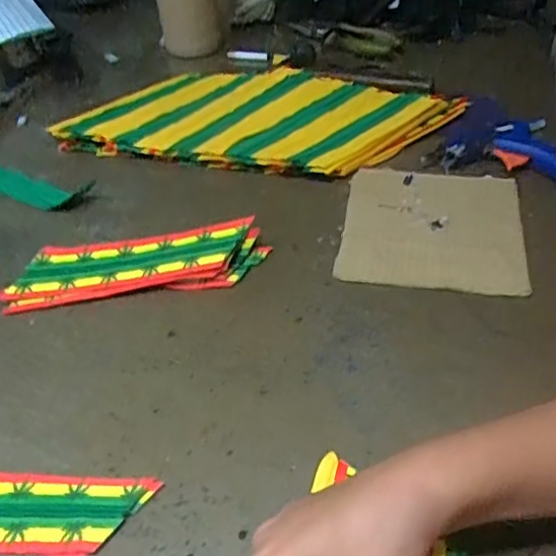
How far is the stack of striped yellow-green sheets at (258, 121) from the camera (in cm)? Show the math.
Edges: (47, 128), (467, 102)
Physical size ≈ 45.4 cm
Size in the image = √((467 − 47)² + (128 − 102)²) = 421 px
Focal length ≈ 610 px
Depth = focal length × physical size / size in the image = 610 × 45.4 / 421 = 65.8 cm
